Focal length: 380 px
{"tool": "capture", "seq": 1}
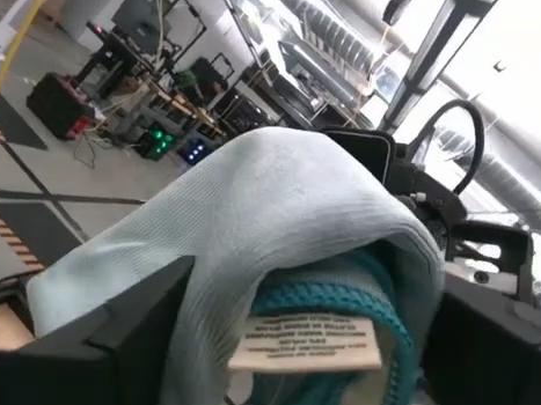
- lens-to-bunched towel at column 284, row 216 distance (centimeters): 8
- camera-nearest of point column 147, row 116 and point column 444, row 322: point column 444, row 322
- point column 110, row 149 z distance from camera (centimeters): 392
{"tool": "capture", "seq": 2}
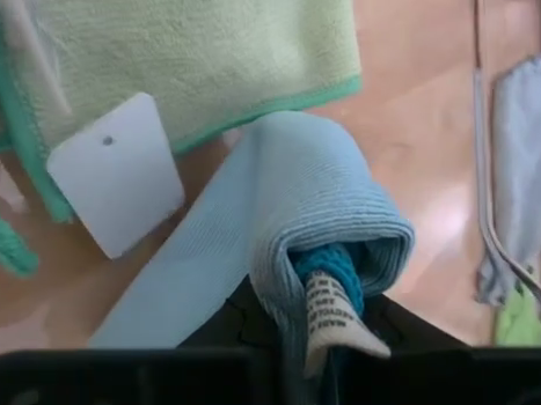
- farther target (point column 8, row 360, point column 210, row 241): point column 210, row 241
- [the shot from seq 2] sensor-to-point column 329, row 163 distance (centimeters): 10
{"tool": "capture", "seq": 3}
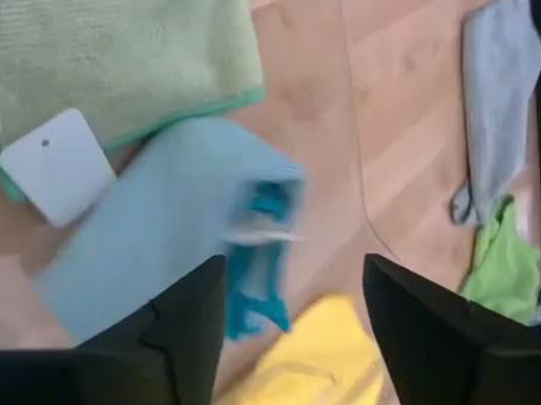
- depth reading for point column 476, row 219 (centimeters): 46
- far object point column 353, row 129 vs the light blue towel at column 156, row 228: point column 353, row 129
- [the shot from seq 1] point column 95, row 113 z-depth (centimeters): 345
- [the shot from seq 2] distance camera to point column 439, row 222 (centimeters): 32
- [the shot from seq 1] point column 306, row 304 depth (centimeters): 7
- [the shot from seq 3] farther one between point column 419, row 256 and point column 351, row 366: point column 419, row 256
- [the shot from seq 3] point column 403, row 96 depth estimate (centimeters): 34
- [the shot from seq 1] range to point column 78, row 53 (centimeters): 468
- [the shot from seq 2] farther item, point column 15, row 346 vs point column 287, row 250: point column 15, row 346
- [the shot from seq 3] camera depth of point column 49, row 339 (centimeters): 17
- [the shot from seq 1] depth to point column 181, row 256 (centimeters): 11
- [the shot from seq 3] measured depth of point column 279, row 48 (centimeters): 24
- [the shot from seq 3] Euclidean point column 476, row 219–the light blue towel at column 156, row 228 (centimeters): 43
